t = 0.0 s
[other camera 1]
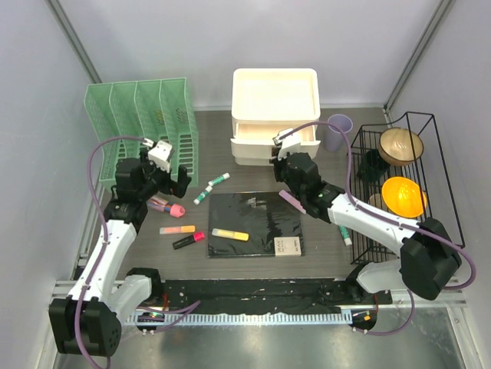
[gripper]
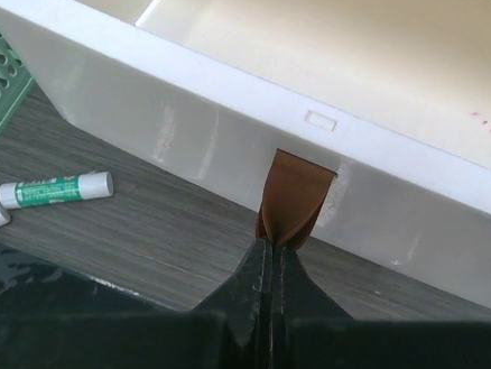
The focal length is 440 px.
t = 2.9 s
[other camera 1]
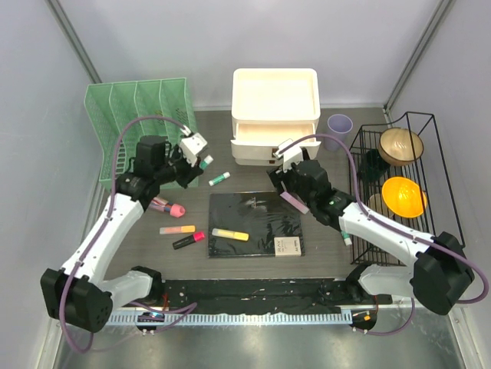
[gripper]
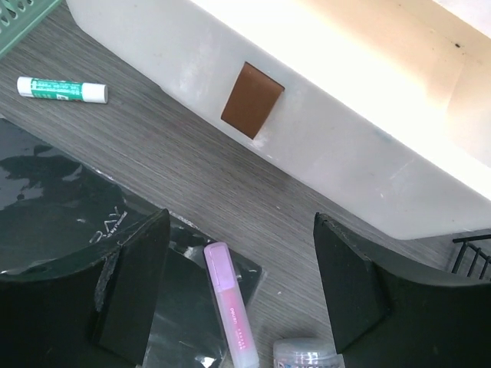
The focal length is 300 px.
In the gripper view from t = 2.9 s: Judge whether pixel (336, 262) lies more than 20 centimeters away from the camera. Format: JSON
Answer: {"result": false}
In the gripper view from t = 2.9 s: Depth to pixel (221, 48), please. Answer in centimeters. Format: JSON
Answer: {"result_cm": 12.3}
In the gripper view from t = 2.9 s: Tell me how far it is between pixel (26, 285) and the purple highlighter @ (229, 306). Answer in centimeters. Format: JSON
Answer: {"result_cm": 24.4}
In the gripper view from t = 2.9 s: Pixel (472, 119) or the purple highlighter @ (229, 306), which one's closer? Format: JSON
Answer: {"result": "pixel (472, 119)"}
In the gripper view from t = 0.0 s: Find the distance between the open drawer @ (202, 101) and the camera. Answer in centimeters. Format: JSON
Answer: {"result_cm": 12.8}
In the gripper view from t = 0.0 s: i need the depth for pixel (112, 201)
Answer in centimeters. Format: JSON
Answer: {"result_cm": 36.4}
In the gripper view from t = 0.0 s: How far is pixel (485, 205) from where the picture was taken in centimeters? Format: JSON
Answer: {"result_cm": 11.1}
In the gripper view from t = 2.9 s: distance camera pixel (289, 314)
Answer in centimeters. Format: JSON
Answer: {"result_cm": 30.6}
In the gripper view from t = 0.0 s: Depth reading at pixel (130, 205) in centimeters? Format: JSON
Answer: {"result_cm": 36.2}
